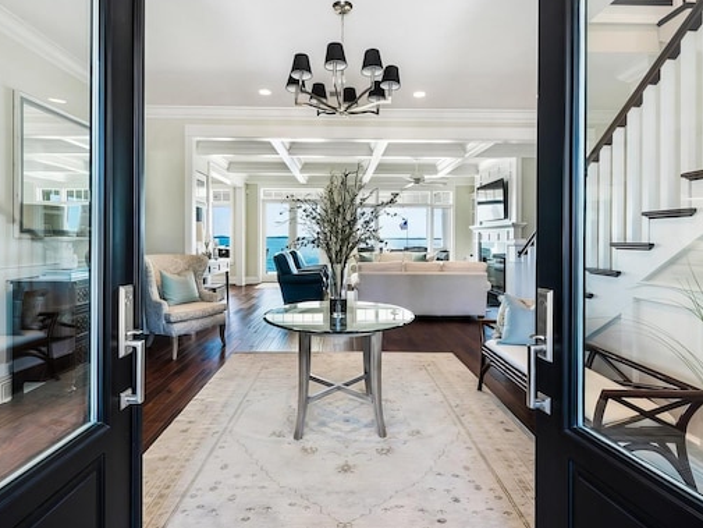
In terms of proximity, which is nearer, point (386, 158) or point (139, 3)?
point (139, 3)

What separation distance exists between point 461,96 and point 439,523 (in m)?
4.46

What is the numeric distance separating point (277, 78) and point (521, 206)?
5.34m

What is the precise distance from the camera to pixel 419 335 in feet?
17.8

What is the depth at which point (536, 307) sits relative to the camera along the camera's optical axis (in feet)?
3.93

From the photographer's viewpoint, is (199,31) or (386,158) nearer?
(199,31)

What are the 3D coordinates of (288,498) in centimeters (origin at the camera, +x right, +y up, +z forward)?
(-30, -110, 198)

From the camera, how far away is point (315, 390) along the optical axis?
132 inches

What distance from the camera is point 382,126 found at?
5.46m

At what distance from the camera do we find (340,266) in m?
2.95

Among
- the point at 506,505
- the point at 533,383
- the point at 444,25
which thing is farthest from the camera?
the point at 444,25

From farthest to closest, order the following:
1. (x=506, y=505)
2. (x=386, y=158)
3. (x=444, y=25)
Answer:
1. (x=386, y=158)
2. (x=444, y=25)
3. (x=506, y=505)

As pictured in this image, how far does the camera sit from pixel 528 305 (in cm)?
324

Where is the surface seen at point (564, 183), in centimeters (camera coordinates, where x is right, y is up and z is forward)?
(54, 21, 109)

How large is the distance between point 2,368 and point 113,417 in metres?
1.17

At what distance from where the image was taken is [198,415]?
2.89m

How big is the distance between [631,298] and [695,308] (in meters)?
0.25

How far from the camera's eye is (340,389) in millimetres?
2837

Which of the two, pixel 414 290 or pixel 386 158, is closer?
pixel 414 290

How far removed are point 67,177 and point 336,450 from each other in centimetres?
195

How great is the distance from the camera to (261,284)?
10.7 metres

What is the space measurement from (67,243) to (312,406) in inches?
78.1

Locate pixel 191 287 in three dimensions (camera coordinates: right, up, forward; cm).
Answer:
(-181, -26, 465)
